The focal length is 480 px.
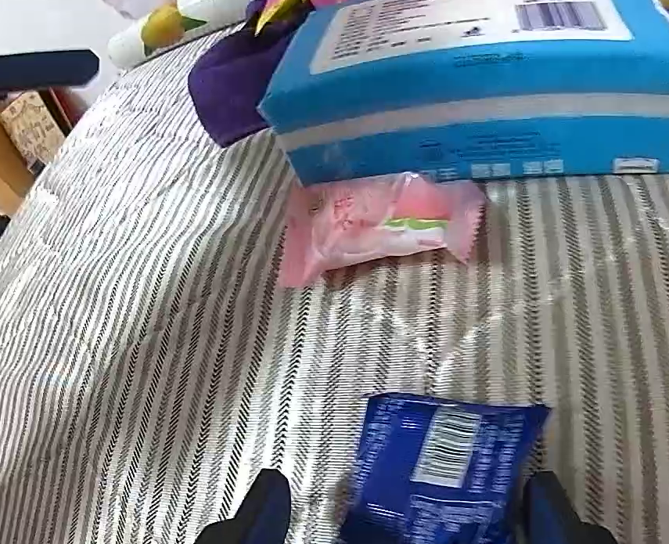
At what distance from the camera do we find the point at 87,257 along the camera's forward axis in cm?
27.5

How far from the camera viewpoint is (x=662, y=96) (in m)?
0.13

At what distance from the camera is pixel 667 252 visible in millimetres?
136

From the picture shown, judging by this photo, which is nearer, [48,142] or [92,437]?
[92,437]

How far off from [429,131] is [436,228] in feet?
0.13

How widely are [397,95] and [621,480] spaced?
0.463 ft

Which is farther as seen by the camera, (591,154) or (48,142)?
(48,142)

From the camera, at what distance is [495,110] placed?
157mm

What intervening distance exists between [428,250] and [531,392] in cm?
6.6

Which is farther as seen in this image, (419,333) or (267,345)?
(267,345)

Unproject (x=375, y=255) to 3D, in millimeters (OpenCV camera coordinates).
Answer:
(14, -6, 166)

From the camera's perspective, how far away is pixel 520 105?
0.501 feet

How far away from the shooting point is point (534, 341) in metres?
0.14

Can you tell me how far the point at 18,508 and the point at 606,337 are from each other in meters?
0.26

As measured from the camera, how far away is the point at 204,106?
275 mm

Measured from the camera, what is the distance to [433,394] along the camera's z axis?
139mm

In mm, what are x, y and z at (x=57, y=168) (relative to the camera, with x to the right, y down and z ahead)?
(-271, -110, 410)

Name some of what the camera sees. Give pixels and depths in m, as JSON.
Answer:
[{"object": "pink packet", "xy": [382, 222], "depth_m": 0.163}, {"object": "dark blue snack packet", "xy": [437, 504], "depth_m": 0.101}, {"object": "light blue box", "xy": [476, 73], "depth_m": 0.148}]
